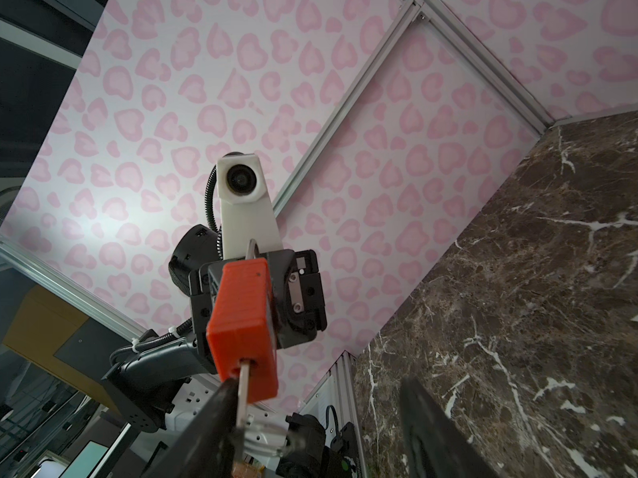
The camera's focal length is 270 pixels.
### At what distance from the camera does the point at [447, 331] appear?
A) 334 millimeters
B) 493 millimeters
B) 493 millimeters

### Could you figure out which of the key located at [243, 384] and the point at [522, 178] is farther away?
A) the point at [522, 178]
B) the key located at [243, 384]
A) the point at [522, 178]

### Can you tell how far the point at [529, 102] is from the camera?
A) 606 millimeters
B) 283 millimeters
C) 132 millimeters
A) 606 millimeters

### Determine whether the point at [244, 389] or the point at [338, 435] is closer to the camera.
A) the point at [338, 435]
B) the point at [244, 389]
B) the point at [244, 389]

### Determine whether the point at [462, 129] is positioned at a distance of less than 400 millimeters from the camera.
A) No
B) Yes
A) No

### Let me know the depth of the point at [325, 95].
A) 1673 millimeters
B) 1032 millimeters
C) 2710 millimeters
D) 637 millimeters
D) 637 millimeters

